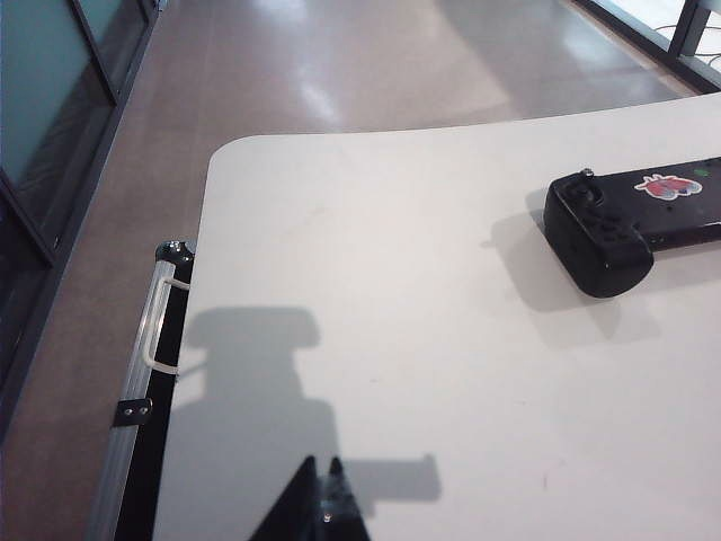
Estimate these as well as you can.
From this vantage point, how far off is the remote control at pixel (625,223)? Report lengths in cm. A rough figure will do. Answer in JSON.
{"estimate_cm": 37}

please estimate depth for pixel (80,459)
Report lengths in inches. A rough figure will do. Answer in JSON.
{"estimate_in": 42}

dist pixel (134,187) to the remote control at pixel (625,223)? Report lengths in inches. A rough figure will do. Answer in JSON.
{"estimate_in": 68}

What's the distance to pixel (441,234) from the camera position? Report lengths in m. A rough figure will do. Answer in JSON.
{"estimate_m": 0.43}

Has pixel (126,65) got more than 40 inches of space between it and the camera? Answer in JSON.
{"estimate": true}

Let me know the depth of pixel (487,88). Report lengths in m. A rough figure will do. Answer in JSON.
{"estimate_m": 2.12}

